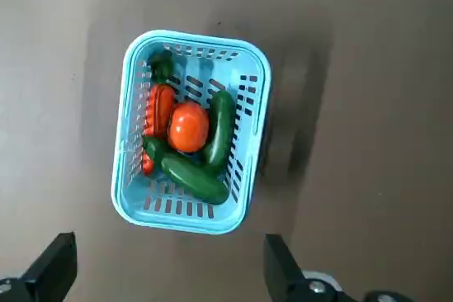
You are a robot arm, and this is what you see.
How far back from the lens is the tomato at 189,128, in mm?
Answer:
514 mm
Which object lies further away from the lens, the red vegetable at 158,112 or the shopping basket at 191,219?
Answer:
The red vegetable
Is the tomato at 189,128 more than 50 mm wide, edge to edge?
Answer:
Yep
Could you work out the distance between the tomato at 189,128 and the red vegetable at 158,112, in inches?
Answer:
2.6 in
